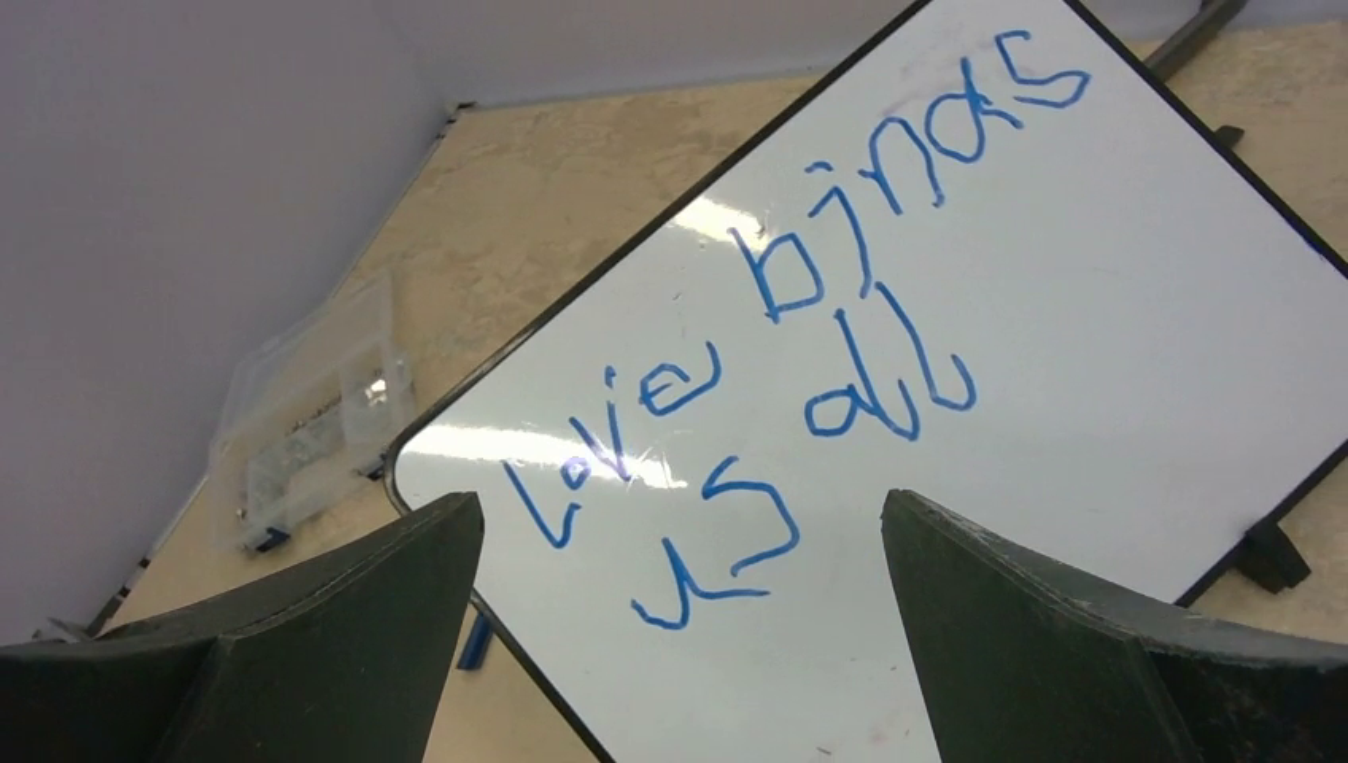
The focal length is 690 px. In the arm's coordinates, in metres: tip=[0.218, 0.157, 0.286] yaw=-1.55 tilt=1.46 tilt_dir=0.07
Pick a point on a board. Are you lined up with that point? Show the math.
Board: pixel (980, 301)
Where the gripper would land if lowered vertically: (865, 712)
Gap right in the picture ≈ 0.091 m
Gap up in the picture ≈ 0.162 m
Picture right, in the arm's axes = (cos(yaw), sin(yaw)) = (cos(-1.55), sin(-1.55)) = (0.021, -1.000)
Picture up, in the arm's axes = (-sin(yaw), cos(yaw)) = (1.000, 0.021)
Move = gap right * picture right + gap up * picture up = 0.091 * (0.021, -1.000) + 0.162 * (1.000, 0.021) = (0.164, -0.088) m
New position = tip + move = (0.218, 0.157) + (0.164, -0.088) = (0.382, 0.069) m
Length of the move = sqrt(0.164^2 + (-0.088)^2) = 0.186 m
Lined up (within 0.02 m)? 0.186 >= 0.02, so no
